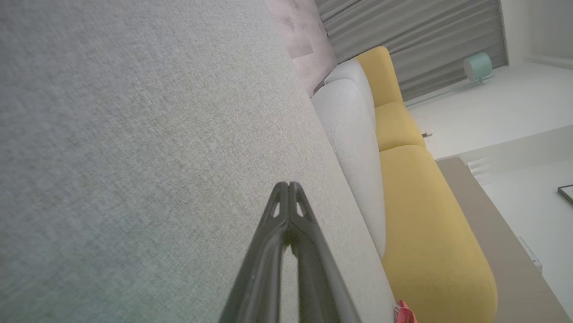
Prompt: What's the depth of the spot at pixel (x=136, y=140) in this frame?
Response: 11.7 cm

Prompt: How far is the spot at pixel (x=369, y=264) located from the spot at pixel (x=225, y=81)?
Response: 38.4 cm

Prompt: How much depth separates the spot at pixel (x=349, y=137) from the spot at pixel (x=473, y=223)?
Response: 44.3 cm

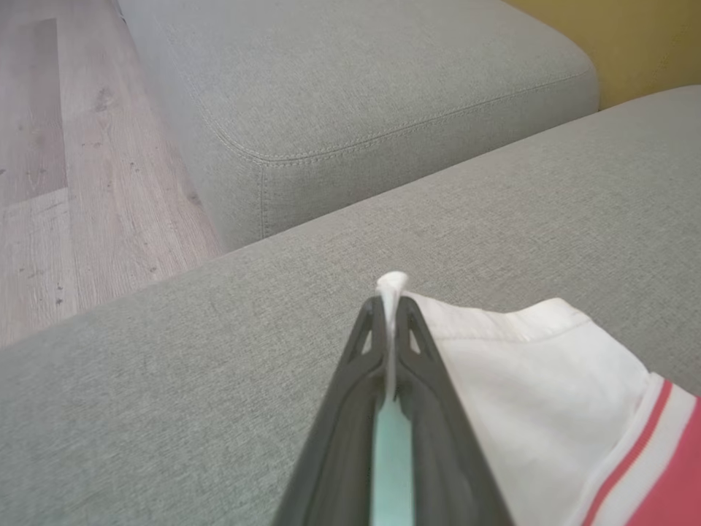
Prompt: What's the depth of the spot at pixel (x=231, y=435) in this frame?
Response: 14.9 cm

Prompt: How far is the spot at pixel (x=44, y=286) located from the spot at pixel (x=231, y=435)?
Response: 74.3 cm

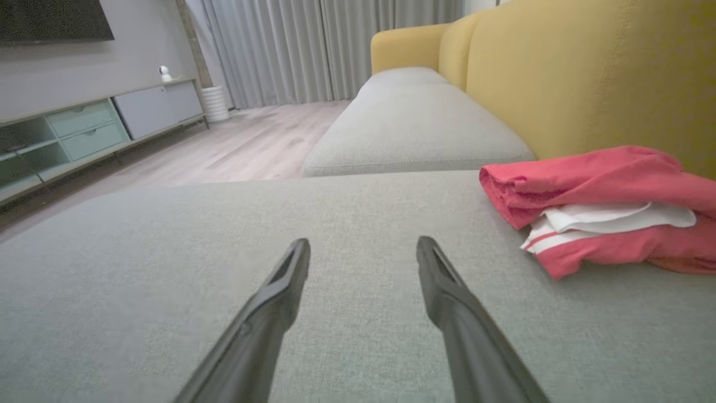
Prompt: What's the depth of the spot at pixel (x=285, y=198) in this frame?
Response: 39.6 cm

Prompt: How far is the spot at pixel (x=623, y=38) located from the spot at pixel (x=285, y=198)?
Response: 58.1 cm

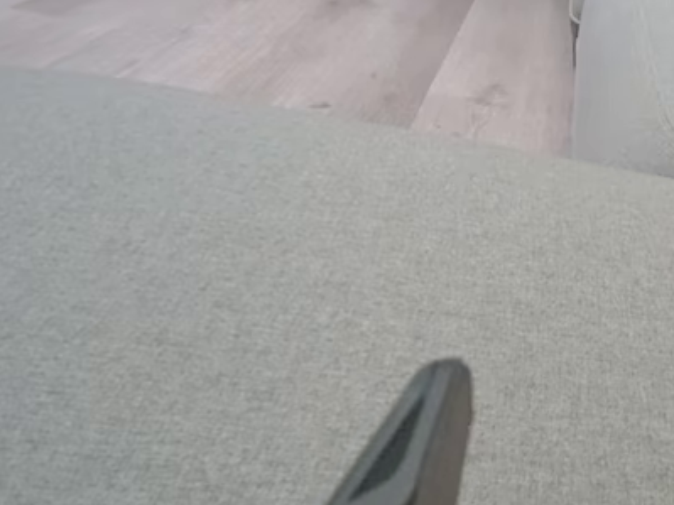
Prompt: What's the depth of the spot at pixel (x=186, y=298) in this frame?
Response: 30.4 cm

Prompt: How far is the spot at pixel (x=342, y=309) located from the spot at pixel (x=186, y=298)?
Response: 4.9 cm

